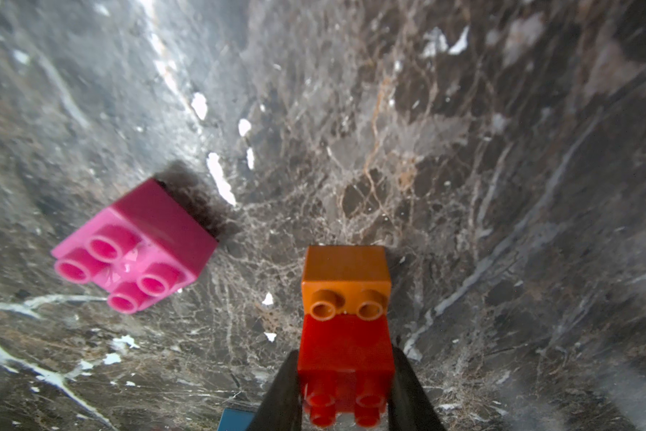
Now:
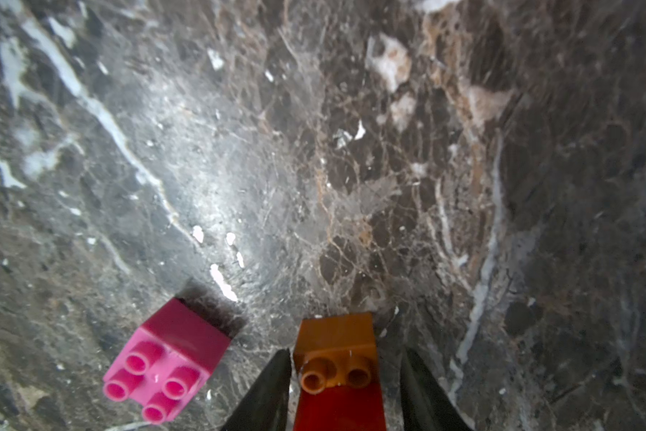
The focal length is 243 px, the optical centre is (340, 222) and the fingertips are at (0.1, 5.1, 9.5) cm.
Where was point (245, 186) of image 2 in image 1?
[283, 61]
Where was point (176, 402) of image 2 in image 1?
[152, 298]
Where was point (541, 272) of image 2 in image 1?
[542, 262]
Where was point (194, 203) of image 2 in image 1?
[201, 57]
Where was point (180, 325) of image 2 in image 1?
[162, 217]
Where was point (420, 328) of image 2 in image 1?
[416, 280]
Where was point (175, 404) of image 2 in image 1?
[150, 298]
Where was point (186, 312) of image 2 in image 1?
[168, 201]
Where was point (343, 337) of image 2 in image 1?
[358, 272]
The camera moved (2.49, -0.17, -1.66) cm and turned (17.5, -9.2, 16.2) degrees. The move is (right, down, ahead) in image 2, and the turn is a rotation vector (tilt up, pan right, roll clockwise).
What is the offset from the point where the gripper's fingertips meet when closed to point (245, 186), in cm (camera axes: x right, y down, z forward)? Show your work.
Match in image 1: (283, 61)
Lens distortion: small
Corrected for the turn = (283, 61) rotated by (-17.5, 9.2, -16.2) degrees = (301, 168)
Parallax in x = 301 − 245 = 56 px
Pixels from centre = 301 − 340 = -39 px
Depth = (focal length × move right − pixels from centre × move ahead) / parallax = (243 × 2.49 − (-39) × (-1.66)) / 56 = (605.07 − 64.74) / 56 = 540.33 / 56 = 9.6 cm
Right of the camera = (x − centre x) × depth / focal length = (245 − 340) × 9.6 / 243 = -3.8 cm
Down from the camera = (y − centre y) × depth / focal length = (186 − 222) × 9.6 / 243 = -1.4 cm
From the fingertips = (right, down, depth) − fingertips = (-3.8, -1.4, 9.6) − (0.1, 5.1, 9.5) = (-3.9, -6.5, 0.1) cm
Would the fingertips close on that exact spot? no
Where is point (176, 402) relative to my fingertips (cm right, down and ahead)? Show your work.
Match in image 1: (152, 298)
Lens distortion: small
Corrected for the turn = (152, 298) rotated by (-17.5, 9.2, -16.2) degrees = (220, 428)
Parallax in x = 220 − 176 = 44 px
Pixels from centre = 220 − 340 = -120 px
Depth = (focal length × move right − pixels from centre × move ahead) / parallax = (243 × 2.49 − (-120) × (-1.66)) / 44 = (605.07 − 199.2) / 44 = 405.87 / 44 = 9.2 cm
Right of the camera ≈ -6.3 cm
Down from the camera ≈ 6.4 cm
From the fingertips = (right, down, depth) − fingertips = (-6.3, 6.4, 9.2) − (0.1, 5.1, 9.5) = (-6.4, 1.3, -0.3) cm
Would the fingertips close on that exact spot? no
